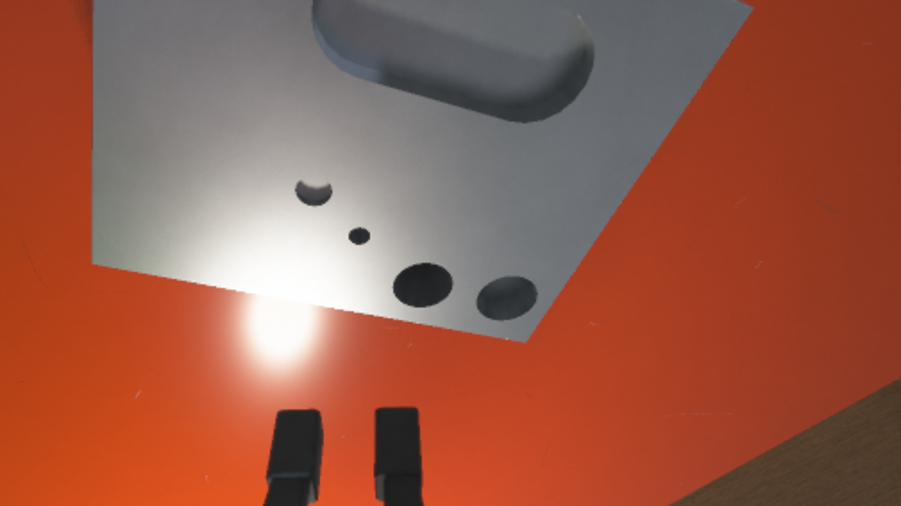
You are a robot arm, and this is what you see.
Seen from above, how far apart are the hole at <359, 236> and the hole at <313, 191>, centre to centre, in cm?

Around 2.9 centimeters

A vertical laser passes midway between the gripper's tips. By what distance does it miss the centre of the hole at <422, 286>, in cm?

Around 8.1 centimeters

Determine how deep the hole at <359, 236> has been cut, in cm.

Around 0.8 centimeters

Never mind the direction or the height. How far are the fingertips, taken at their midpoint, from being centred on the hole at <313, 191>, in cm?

Around 2.6 centimeters

